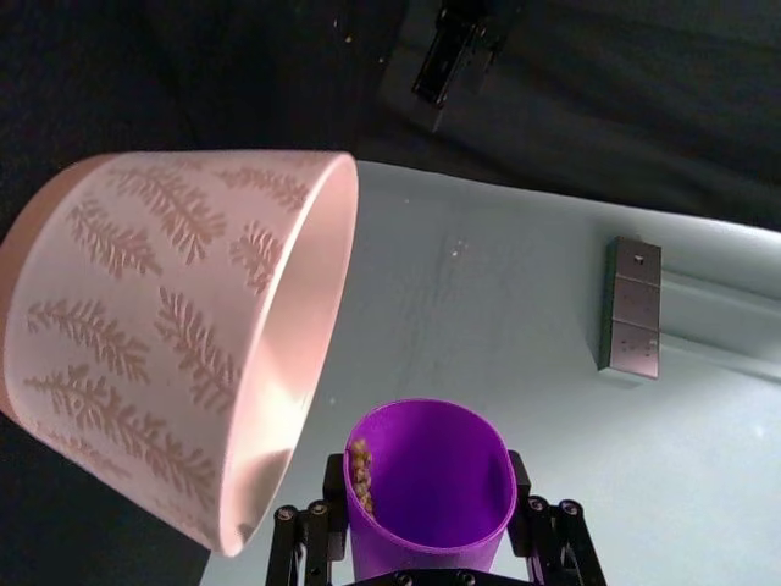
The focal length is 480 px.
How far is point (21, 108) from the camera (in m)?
0.117
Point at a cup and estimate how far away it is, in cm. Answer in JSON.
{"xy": [443, 491], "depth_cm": 16.2}
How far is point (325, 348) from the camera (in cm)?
22.6
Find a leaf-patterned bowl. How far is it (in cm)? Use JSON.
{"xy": [172, 286], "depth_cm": 10.4}
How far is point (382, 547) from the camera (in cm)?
12.5
